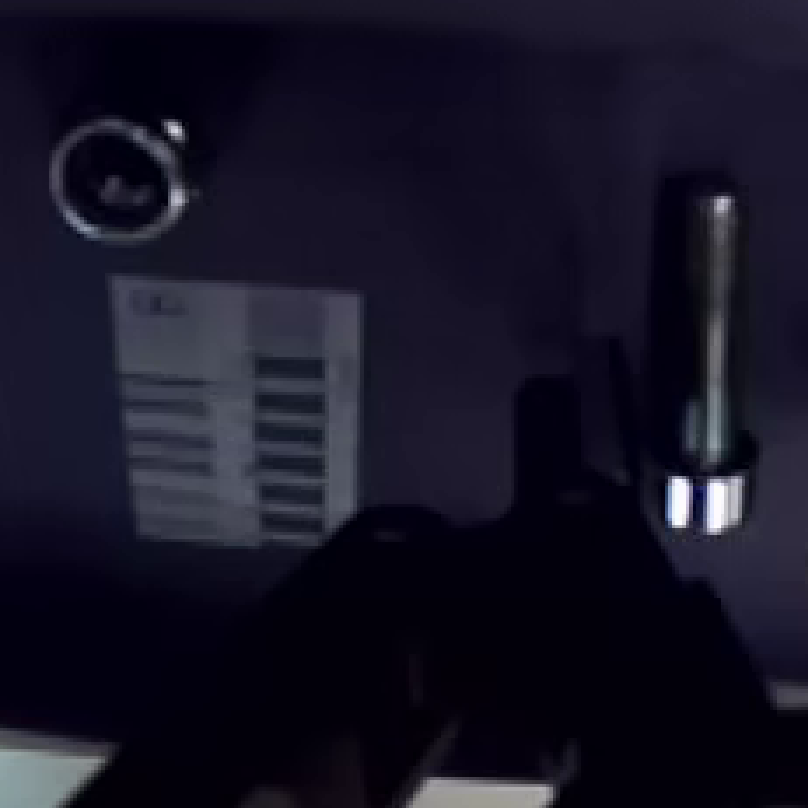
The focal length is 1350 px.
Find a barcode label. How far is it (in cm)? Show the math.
Position in the image: (239, 365)
Endpoints: (124, 410), (358, 410)
Size in the image = 358 − 124 = 234 px
Actual size ≈ 3.6 cm
Depth = focal length × actual size / size in the image = 1350 × 3.6 / 234 = 20.8 cm
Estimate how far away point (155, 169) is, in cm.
16.6
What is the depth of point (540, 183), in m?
0.176
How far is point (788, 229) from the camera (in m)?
0.179
